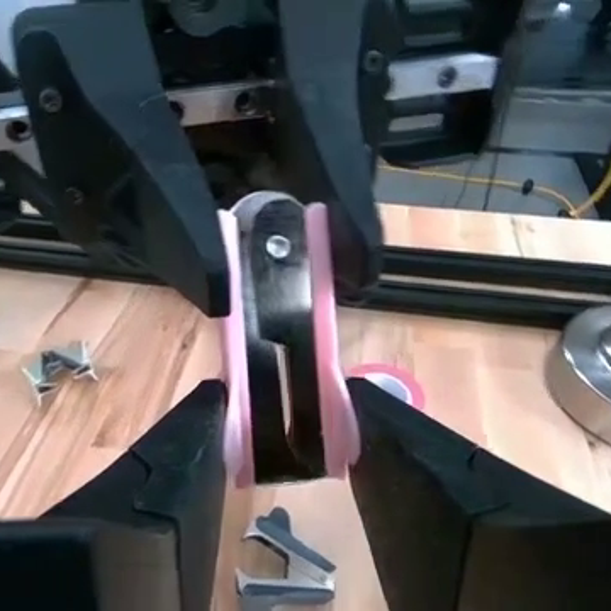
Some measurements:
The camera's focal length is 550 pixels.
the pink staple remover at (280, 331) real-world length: 56 mm.
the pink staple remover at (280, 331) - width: 22 mm.
